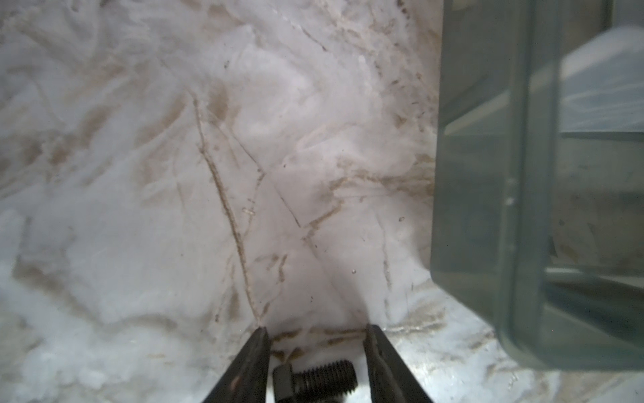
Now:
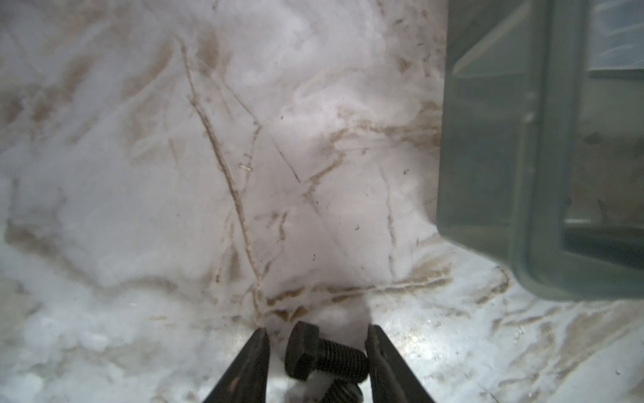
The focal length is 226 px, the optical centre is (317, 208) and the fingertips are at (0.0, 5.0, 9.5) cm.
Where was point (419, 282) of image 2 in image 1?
[414, 326]
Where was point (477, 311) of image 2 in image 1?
[470, 357]
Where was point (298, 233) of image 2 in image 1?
[296, 275]
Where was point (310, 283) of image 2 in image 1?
[307, 325]
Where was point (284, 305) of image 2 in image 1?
[281, 346]
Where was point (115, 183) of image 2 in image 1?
[124, 223]
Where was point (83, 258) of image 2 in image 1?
[87, 294]
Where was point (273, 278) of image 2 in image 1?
[271, 319]
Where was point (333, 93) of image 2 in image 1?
[333, 144]
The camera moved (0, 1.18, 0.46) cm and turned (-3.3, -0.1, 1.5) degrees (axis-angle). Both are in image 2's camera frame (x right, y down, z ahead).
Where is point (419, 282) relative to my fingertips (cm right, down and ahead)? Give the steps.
In image 1: (414, 326)
Lens distortion: small, but non-square pixels can throw off triangulation
Estimated depth ≈ 9.6 cm
Right of the camera ≈ 4.3 cm
Down from the camera ≈ 2.9 cm
Offset = (right, down, depth) − fingertips = (4.3, 2.9, 9.6) − (0.0, 5.0, 9.5) = (4.3, -2.1, 0.1) cm
If I closed now, would that point be between the fingertips? no
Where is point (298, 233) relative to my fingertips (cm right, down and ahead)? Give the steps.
In image 1: (296, 275)
Lens distortion: small, but non-square pixels can throw off triangulation
Estimated depth ≈ 9.2 cm
Right of the camera = (x − centre x) × depth / focal length = (298 − 317) × 9.2 / 226 = -0.8 cm
Down from the camera = (y − centre y) × depth / focal length = (233 − 208) × 9.2 / 226 = 1.0 cm
Offset = (right, down, depth) − fingertips = (-0.8, 1.0, 9.2) − (0.0, 5.0, 9.5) = (-0.8, -4.0, -0.3) cm
If I closed now, would that point be between the fingertips? no
